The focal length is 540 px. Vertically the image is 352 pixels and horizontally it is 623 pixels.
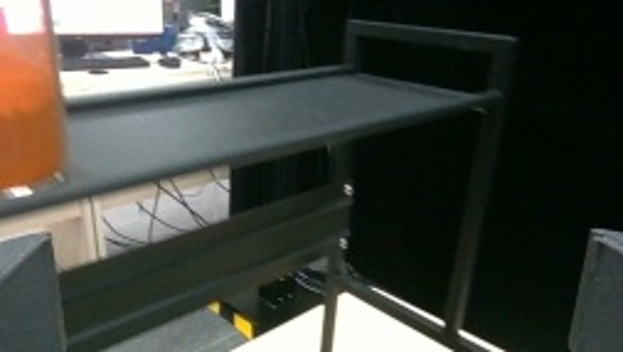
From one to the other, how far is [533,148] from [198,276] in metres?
0.911

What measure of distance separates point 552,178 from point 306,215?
81.9 centimetres

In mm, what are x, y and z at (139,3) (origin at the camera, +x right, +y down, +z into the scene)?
(-612, -608, 1887)

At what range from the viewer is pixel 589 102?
1007 mm

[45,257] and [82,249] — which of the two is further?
[82,249]

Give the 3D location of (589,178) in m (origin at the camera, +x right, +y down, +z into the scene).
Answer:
(0.507, 0.006, 1.017)

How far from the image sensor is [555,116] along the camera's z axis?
1.052 m

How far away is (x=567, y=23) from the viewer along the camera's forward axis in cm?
102.7

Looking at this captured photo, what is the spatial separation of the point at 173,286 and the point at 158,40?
1.812 metres

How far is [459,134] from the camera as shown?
1192mm

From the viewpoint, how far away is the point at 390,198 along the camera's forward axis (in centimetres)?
135.7

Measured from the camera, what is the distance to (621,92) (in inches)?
38.09

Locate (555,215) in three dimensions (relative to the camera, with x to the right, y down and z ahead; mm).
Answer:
(471, 78, 1069)

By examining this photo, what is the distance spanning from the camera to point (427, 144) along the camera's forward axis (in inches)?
49.44

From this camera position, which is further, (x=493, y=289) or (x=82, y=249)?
(x=82, y=249)

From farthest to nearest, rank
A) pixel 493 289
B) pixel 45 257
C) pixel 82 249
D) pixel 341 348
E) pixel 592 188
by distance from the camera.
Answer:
pixel 82 249 → pixel 493 289 → pixel 592 188 → pixel 341 348 → pixel 45 257

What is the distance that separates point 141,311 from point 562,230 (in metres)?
0.948

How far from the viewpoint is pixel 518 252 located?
44.72 inches

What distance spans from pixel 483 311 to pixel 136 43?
1501mm

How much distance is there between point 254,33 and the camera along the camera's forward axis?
131.2cm

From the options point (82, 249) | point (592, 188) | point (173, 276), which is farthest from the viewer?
point (82, 249)

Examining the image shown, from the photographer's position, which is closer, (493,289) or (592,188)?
(592,188)

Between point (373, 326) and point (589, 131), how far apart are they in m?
0.634
